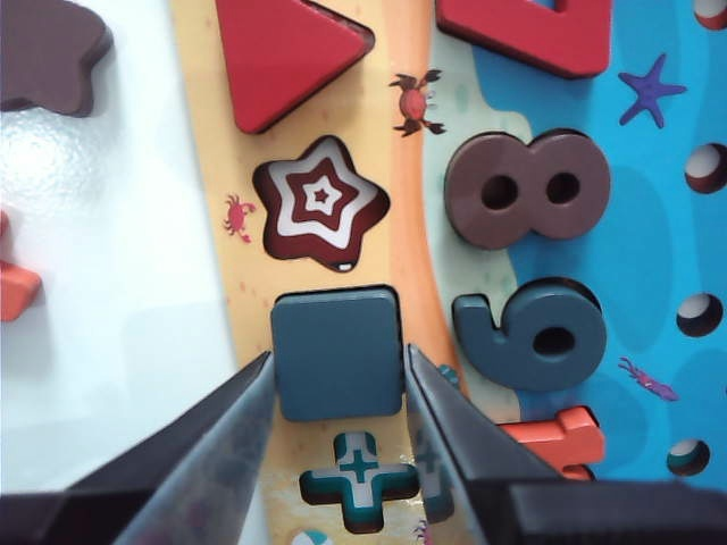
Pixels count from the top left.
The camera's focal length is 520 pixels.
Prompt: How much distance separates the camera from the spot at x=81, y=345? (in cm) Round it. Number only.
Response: 14

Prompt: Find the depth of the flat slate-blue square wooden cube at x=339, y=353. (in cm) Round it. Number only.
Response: 13

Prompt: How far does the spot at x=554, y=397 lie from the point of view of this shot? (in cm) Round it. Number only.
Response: 15

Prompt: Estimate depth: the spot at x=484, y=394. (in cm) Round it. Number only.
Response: 15

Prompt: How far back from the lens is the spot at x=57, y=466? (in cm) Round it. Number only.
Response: 14

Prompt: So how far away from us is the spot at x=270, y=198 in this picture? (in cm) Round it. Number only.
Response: 14

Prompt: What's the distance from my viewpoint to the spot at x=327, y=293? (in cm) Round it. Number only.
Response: 13

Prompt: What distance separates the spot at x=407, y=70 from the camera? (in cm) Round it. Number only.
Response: 12

